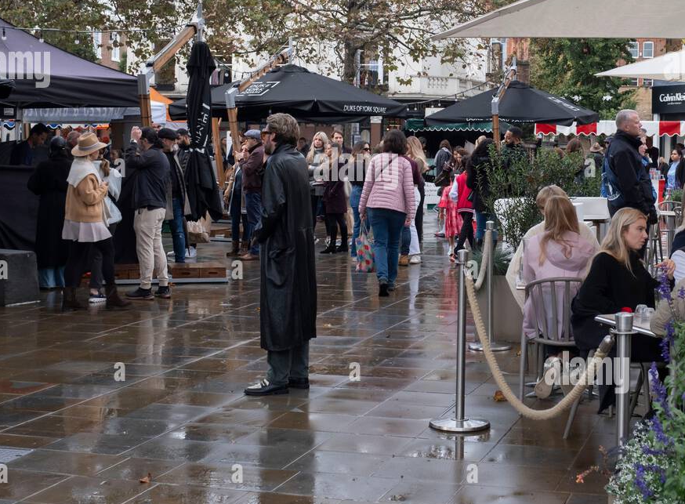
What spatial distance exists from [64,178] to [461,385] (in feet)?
22.3

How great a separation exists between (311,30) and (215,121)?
9760mm

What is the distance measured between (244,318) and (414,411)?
4.02 m

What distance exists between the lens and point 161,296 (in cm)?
1216

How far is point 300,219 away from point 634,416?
254 cm

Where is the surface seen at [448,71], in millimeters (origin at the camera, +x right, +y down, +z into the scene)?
(5323, -9031, 54762)

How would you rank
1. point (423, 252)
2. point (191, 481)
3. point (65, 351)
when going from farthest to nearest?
point (423, 252), point (65, 351), point (191, 481)

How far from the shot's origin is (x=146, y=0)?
29.4 meters

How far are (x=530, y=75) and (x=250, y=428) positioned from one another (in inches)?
1921

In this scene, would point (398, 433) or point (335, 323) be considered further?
point (335, 323)

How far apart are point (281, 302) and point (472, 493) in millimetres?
2534

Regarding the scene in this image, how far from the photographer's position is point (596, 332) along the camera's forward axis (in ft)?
20.8

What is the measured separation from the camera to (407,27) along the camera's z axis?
95.1 ft

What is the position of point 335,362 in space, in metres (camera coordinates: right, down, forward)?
(-0.06, 0.87, 8.76)

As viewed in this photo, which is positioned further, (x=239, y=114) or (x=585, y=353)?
(x=239, y=114)

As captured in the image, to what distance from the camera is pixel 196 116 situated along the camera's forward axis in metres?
13.5

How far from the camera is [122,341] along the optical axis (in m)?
9.56

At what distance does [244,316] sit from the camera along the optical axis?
1096cm

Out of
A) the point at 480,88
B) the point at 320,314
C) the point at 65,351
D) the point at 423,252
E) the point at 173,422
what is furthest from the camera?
the point at 480,88

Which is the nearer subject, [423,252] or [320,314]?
[320,314]

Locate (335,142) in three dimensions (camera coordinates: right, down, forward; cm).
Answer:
(-10, -165, 1654)

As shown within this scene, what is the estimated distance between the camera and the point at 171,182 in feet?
42.0

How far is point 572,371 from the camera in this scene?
7104 mm
